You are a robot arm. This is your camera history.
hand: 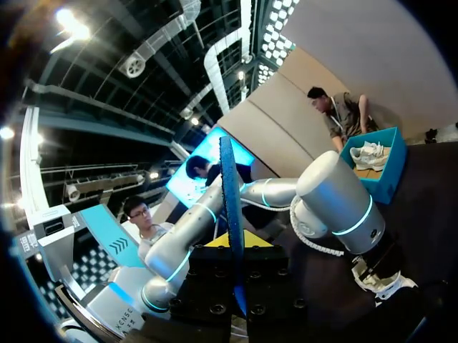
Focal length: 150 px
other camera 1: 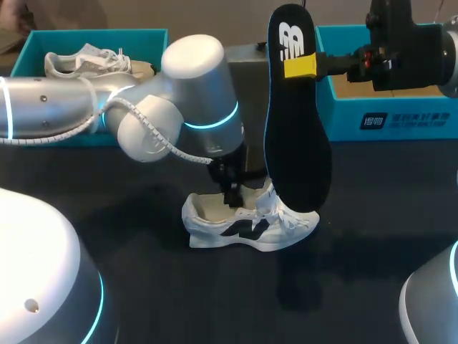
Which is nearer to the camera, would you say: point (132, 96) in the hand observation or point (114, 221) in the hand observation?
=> point (114, 221) in the hand observation
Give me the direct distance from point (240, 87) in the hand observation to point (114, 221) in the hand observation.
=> 713 centimetres
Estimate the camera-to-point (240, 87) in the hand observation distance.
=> 641 centimetres
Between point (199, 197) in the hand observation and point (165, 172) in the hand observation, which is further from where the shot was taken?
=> point (165, 172) in the hand observation
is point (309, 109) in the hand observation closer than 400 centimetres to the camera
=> yes
